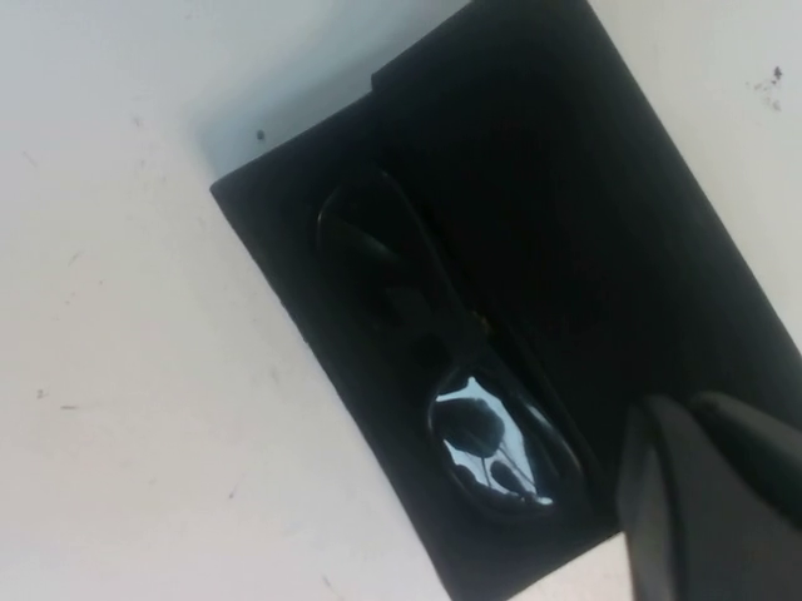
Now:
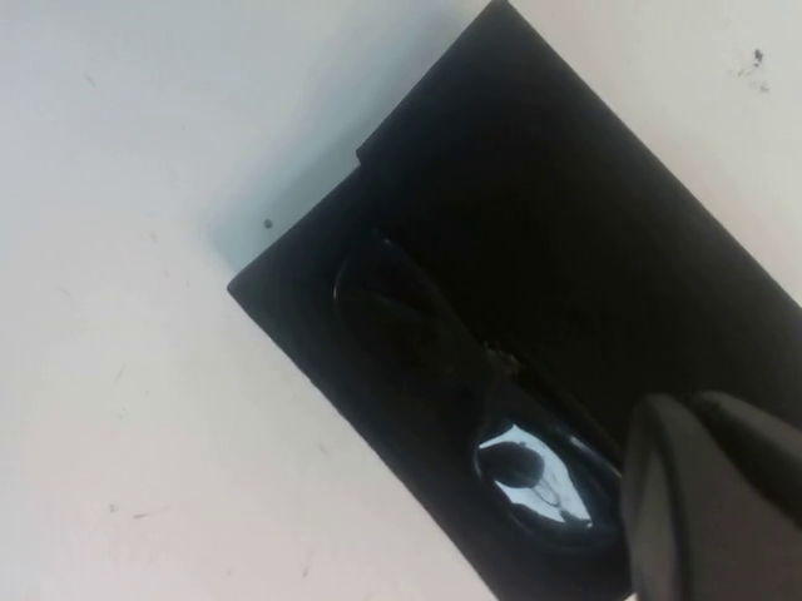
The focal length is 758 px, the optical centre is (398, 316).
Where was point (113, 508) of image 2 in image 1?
[41, 394]
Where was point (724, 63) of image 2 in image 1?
[743, 73]
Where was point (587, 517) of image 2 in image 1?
[532, 489]
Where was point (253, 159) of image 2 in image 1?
[258, 63]
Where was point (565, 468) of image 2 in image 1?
[520, 436]
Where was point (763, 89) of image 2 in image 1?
[775, 107]
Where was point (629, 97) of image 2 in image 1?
[647, 85]
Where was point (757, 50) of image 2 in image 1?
[777, 68]
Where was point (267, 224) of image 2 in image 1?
[259, 135]
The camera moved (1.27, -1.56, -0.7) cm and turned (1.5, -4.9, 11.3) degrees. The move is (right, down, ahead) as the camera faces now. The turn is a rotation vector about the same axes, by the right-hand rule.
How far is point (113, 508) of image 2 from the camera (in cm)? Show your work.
Same point in image 1: (41, 394)
Lens distortion: small
Corrected for the turn = (41, 394) rotated by (-1.5, 4.9, -11.3) degrees = (139, 471)
Disparity in y = 471 - 508 = -37 px
Pixels from centre = 471 - 316 = 155 px
Depth = (focal length · move down - pixels from centre · move ahead) / disparity = (758 · (-1.56) - 155 · (-0.7)) / (-37) = (-1182.48 - (-108.5)) / (-37) = -1073.98 / (-37) = 29.0 cm
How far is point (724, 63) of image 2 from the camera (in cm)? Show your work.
Same point in image 1: (743, 73)
Lens distortion: small
Corrected for the turn = (743, 73) rotated by (-1.5, 4.9, -11.3) degrees = (765, 14)
Disparity in y = 14 - 63 = -49 px
Pixels from centre = 14 - 316 = -302 px
Depth = (focal length · move down - pixels from centre · move ahead) / disparity = (758 · (-1.56) - (-302) · (-0.7)) / (-49) = (-1182.48 - 211.4) / (-49) = -1393.88 / (-49) = 28.4 cm
